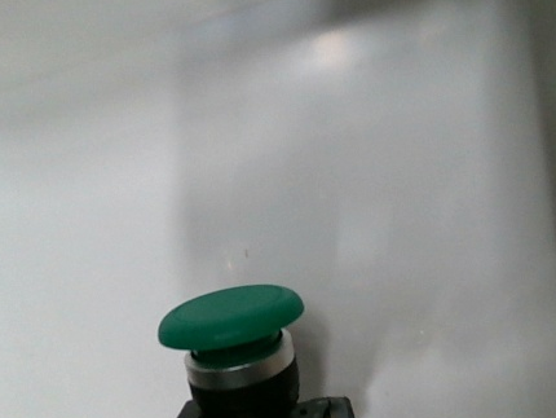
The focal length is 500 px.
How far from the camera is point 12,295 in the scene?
0.194 metres

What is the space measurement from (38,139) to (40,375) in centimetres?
9.2

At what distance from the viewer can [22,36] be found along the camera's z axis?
152 mm

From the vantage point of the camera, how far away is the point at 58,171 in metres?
0.188

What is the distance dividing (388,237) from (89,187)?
0.359ft

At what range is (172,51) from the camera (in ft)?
0.583

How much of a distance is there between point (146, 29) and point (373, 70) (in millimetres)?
76

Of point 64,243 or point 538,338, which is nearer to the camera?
point 538,338

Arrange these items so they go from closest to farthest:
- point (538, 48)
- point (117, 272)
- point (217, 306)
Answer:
point (217, 306), point (538, 48), point (117, 272)

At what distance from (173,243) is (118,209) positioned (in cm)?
2.4

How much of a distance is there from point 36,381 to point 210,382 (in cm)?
11.4

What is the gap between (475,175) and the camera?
16.5cm

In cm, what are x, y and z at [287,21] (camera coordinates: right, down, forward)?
(0.3, -6.2, 17.1)

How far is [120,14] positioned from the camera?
0.511 ft

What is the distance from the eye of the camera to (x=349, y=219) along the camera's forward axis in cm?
17.3

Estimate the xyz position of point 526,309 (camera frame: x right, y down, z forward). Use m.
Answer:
(0.085, 0.034, 0.165)

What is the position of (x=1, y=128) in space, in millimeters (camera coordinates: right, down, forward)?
(-102, -29, 189)

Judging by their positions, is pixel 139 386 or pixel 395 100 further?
pixel 139 386

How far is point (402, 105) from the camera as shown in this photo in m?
0.167

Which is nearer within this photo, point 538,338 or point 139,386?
point 538,338

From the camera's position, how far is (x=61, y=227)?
189 millimetres

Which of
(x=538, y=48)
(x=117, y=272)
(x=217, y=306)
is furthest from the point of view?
(x=117, y=272)

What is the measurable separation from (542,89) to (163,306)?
0.150m
